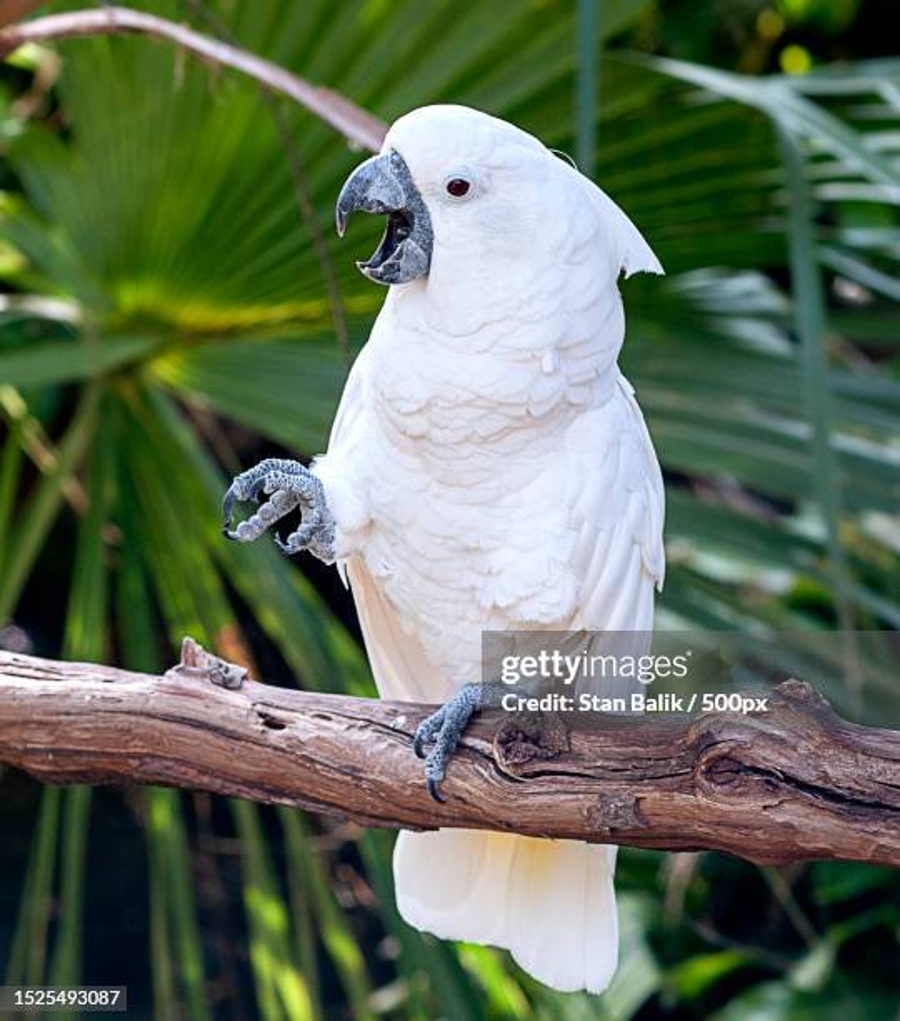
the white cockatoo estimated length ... 0.430 m
